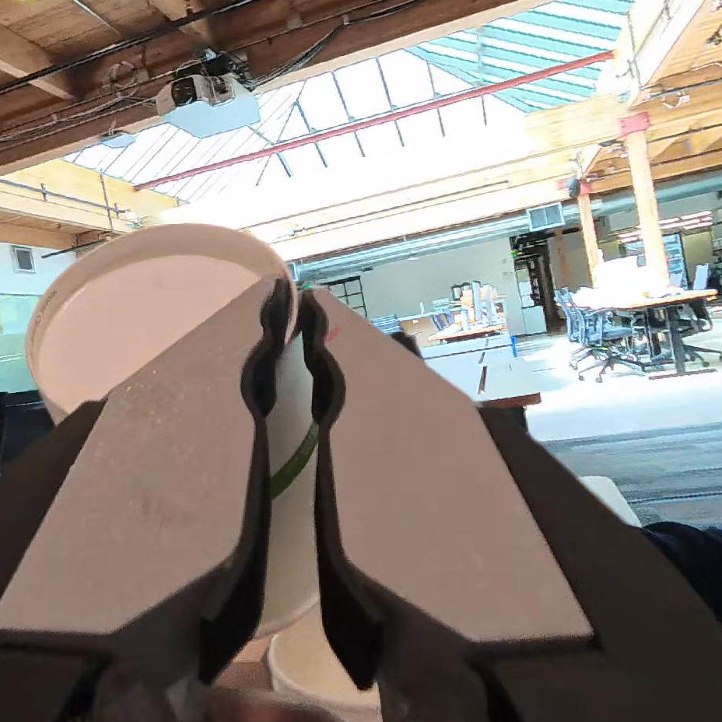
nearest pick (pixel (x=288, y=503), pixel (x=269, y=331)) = pixel (x=269, y=331)
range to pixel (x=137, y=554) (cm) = 7.1
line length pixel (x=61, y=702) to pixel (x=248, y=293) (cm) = 7.9
